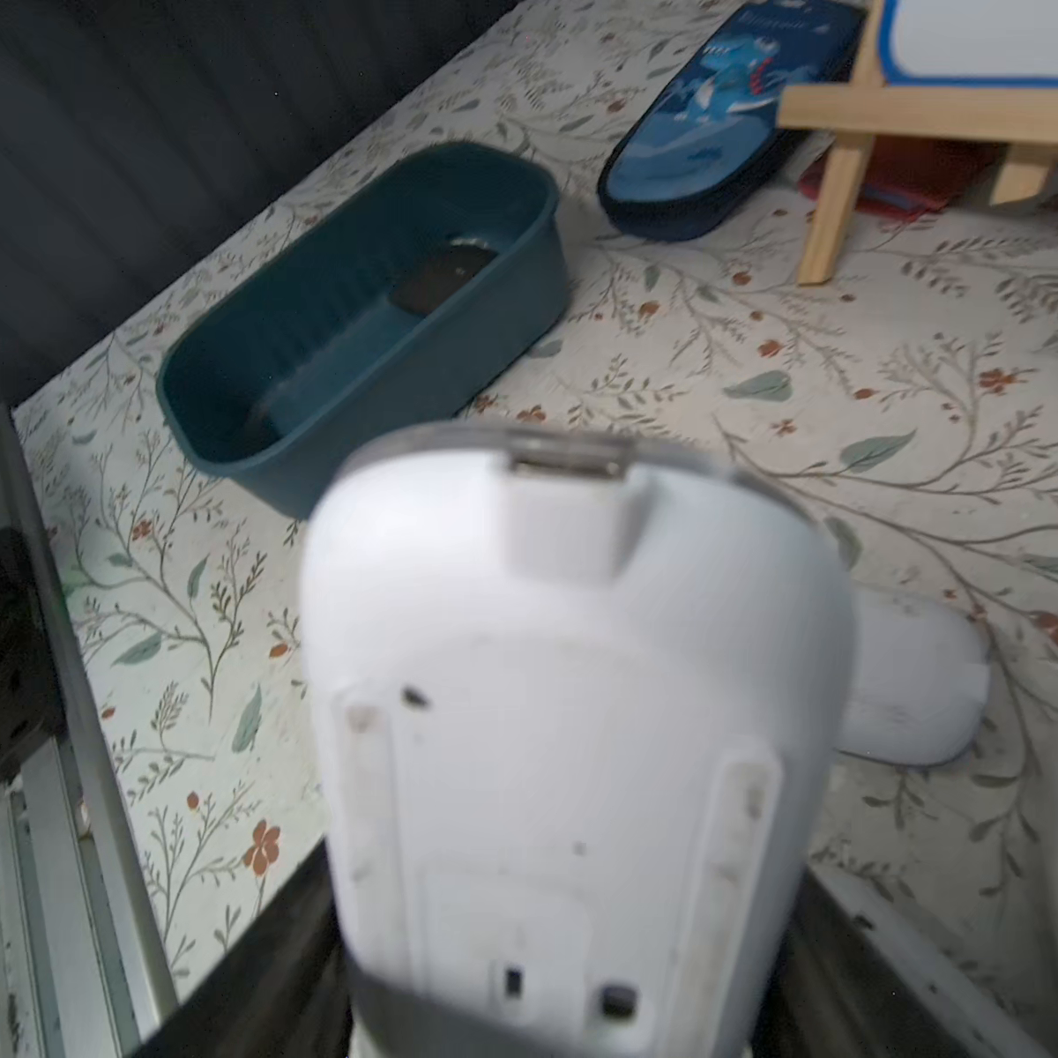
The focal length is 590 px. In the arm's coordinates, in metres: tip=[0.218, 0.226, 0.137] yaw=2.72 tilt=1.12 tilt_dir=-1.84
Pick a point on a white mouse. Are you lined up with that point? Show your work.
White mouse: at (920, 655)
Going straight down, the gripper lands at: (560, 857)
Gap right in the picture ≈ 0.088 m
Gap up in the picture ≈ 0.063 m
Picture right, in the arm's axes = (cos(yaw), sin(yaw)) = (cos(2.72), sin(2.72)) = (-0.912, 0.409)
Picture up, in the arm's axes = (-sin(yaw), cos(yaw)) = (-0.409, -0.912)
Move = gap right · picture right + gap up · picture up = 0.088 · (-0.912, 0.409) + 0.063 · (-0.409, -0.912) = (-0.106, -0.021) m
Target = tip + move = (0.218, 0.226) + (-0.106, -0.021) = (0.112, 0.205) m
Length of the move = √((-0.106)² + (-0.021)²) = 0.108 m
Lined up (within 0.02 m)? 0.108 ≥ 0.02, so no
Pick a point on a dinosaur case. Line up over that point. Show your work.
Dinosaur case: at (703, 148)
Going straight down, the gripper lands at: (560, 857)
Gap right in the picture ≈ 0.062 m
Gap up in the picture ≈ 0.353 m
Picture right, in the arm's axes = (cos(yaw), sin(yaw)) = (cos(2.72), sin(2.72)) = (-0.912, 0.409)
Picture up, in the arm's axes = (-sin(yaw), cos(yaw)) = (-0.409, -0.912)
Move = gap right · picture right + gap up · picture up = 0.062 · (-0.912, 0.409) + 0.353 · (-0.409, -0.912) = (-0.201, -0.297) m
Target = tip + move = (0.218, 0.226) + (-0.201, -0.297) = (0.017, -0.071) m
Length of the move = √((-0.201)² + (-0.297)²) = 0.359 m
Lined up before the move (within 0.02 m)? 0.359 ≥ 0.02, so no
